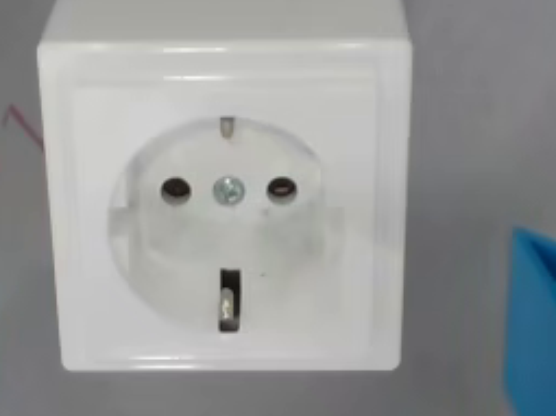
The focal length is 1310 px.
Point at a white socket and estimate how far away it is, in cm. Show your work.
Position in the image: (225, 116)
Endpoints: (49, 173), (406, 173)
Apparent size = 406 − 49 = 357 px
Real size ≈ 5.9 cm
Depth = focal length × real size / apparent size = 1310 × 5.9 / 357 = 21.6 cm
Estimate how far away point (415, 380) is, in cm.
28.9
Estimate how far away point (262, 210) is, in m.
0.235
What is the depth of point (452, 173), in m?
0.268
